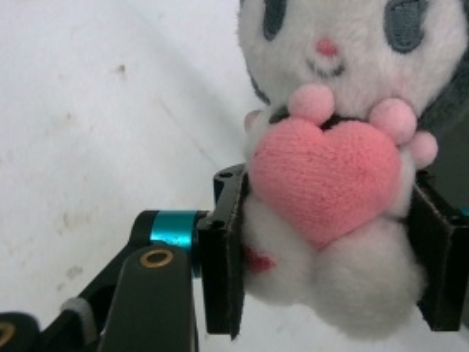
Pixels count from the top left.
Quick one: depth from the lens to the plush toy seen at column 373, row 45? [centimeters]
7.4 centimeters.
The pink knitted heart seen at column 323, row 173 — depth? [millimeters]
74 millimeters.
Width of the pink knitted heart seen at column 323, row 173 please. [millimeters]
29 millimeters.
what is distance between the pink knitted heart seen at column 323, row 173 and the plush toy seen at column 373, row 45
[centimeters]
2.7 centimeters.
